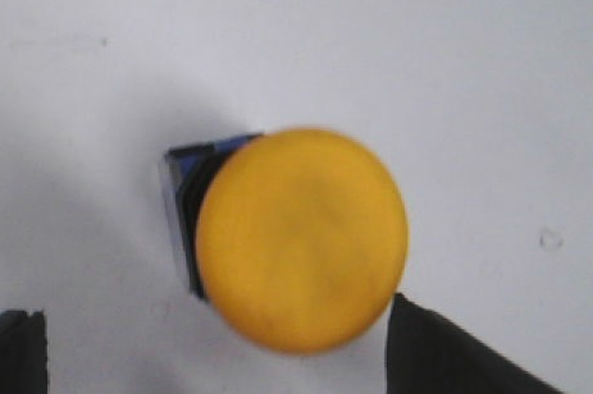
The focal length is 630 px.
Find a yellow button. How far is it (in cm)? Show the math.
Location: (301, 239)
Edge pixels: (272, 133), (308, 353)
Size in pixels = sqrt((308 - 272)**2 + (353 - 133)**2) = 223 px
True size ~ 3.9 cm
Distance = focal length * true size / size in pixels = 630 * 3.9 / 223 = 11.0 cm
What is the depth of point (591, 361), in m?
0.212
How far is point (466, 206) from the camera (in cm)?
19.8
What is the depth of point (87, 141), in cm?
17.1
